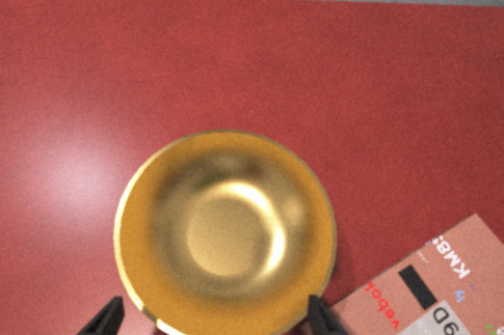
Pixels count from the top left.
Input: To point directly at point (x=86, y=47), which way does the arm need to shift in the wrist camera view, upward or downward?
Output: Up.
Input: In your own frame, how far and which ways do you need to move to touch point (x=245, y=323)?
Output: Right by 1.6 cm; down by 4.8 cm; forward by 3.6 cm.
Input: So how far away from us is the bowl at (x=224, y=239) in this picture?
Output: Approx. 23.5 cm.
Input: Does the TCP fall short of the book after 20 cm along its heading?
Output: No.
